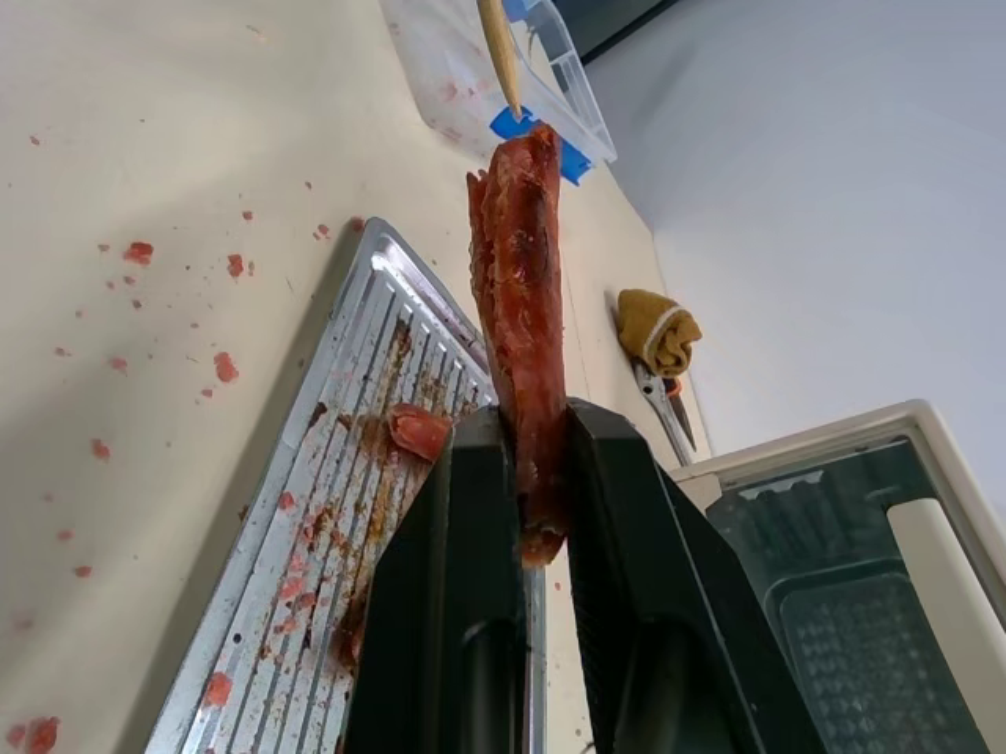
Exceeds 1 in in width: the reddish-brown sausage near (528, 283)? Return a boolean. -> False
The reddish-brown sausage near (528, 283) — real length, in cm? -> 7.0 cm.
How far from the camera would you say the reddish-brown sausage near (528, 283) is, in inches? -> 3.6 in.
